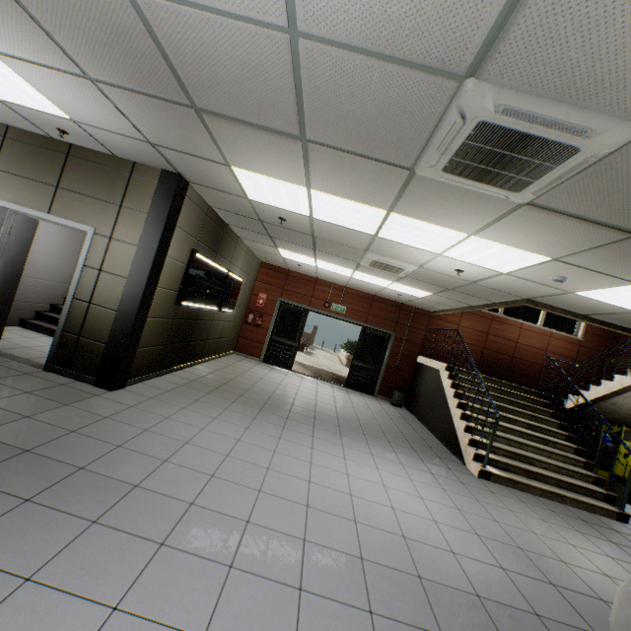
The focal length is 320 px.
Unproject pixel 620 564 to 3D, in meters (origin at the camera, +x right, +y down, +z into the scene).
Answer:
(3.79, 3.09, 3.92)

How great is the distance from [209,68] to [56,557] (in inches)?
130

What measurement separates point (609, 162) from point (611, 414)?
875 cm

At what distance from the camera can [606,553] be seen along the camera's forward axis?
4.10 meters

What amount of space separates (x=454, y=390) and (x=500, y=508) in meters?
3.05

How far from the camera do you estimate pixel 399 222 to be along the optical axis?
396 cm

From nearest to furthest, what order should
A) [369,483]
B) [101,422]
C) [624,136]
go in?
[624,136]
[101,422]
[369,483]

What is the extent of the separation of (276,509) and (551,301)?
5392 millimetres

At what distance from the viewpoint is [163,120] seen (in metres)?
3.19

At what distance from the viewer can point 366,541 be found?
2875mm

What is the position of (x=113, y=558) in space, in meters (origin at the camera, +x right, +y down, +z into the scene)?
(-1.26, 1.52, 1.97)

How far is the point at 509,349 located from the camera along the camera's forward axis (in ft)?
34.6

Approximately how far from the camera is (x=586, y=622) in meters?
2.68

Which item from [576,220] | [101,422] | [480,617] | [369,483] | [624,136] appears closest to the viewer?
[624,136]

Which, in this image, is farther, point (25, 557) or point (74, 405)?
point (74, 405)

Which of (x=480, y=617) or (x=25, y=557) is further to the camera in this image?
(x=480, y=617)

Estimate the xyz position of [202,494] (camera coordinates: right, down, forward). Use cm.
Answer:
(-102, 162, 285)

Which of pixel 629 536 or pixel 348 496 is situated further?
pixel 629 536

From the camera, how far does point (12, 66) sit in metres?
3.02

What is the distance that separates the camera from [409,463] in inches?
206

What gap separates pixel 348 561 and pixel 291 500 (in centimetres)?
81

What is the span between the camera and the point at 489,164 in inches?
89.8

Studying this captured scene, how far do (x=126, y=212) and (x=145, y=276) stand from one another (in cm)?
100
